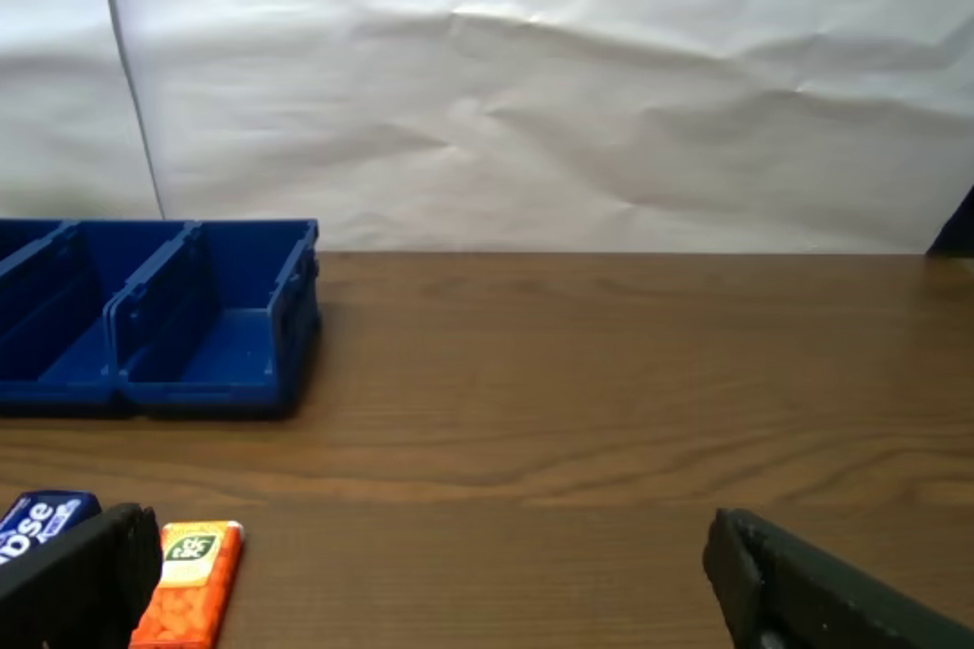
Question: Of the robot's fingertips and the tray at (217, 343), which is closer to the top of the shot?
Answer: the tray at (217, 343)

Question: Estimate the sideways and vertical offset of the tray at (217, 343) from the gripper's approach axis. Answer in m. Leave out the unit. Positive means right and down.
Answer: -0.177, 0.151

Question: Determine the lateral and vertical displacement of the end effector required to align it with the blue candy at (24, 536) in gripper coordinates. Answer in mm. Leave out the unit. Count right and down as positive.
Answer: -187, 131

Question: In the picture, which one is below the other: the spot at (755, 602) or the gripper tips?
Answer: the spot at (755, 602)

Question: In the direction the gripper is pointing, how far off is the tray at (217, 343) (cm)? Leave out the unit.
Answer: 32.0

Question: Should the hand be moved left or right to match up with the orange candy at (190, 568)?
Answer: left

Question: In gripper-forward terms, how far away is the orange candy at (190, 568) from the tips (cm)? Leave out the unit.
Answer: 10.5

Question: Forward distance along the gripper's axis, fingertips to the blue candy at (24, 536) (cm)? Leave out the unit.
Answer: 11.0

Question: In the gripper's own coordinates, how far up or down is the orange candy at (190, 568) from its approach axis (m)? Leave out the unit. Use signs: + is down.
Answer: 0.144

